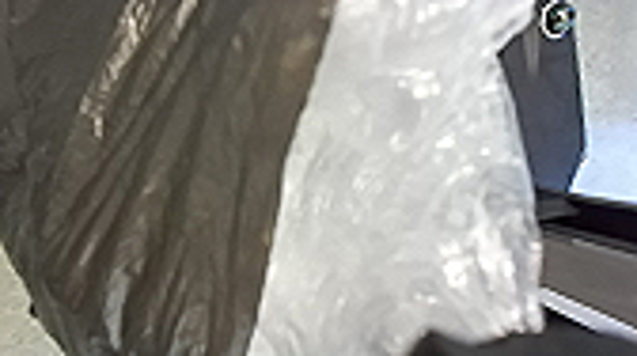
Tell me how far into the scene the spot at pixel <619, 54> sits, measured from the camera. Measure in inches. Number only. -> 45.2
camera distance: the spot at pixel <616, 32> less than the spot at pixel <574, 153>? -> No.
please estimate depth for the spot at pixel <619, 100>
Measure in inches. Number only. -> 46.3
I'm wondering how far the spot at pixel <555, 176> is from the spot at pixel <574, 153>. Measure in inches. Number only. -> 2.3
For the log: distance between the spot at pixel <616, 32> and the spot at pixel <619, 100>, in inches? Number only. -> 8.9
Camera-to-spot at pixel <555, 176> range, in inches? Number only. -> 20.7
